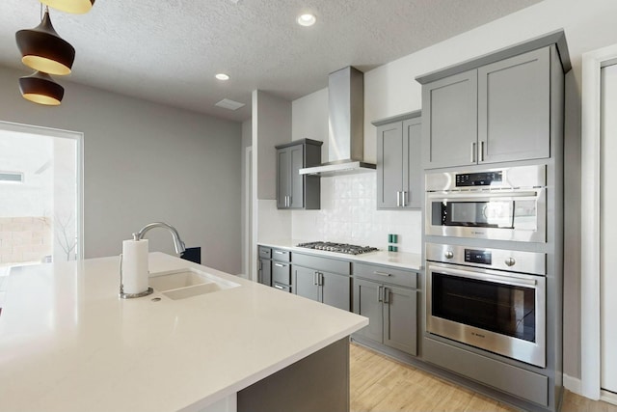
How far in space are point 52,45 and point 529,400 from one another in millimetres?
3330

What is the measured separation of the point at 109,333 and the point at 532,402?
8.02ft

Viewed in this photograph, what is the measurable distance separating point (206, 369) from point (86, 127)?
419 cm

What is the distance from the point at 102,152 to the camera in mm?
3961

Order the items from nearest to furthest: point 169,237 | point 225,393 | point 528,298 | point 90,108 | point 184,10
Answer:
point 225,393, point 528,298, point 184,10, point 90,108, point 169,237

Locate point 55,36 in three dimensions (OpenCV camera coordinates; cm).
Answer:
(-122, -82, 145)

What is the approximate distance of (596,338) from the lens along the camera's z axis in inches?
80.6

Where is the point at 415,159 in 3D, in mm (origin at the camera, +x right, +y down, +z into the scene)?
(990, -430, 2799)

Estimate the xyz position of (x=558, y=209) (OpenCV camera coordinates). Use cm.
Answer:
(156, 2, 188)

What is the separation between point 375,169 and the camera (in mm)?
3203

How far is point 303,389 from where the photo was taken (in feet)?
3.57

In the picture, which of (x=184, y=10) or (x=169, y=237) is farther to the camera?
(x=169, y=237)

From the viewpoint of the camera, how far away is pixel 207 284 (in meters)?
1.86

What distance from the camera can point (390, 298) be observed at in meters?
2.62

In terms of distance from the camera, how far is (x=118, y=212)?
4.07 m

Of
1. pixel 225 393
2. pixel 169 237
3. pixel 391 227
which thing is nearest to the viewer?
pixel 225 393

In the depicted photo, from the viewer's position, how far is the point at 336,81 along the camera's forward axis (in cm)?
348

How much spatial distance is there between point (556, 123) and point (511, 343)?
4.69ft

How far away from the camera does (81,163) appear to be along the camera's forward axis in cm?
383

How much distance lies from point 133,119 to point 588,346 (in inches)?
211

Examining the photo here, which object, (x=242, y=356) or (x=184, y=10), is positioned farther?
(x=184, y=10)

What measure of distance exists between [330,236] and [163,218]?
2532 millimetres

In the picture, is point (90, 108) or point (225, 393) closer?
point (225, 393)
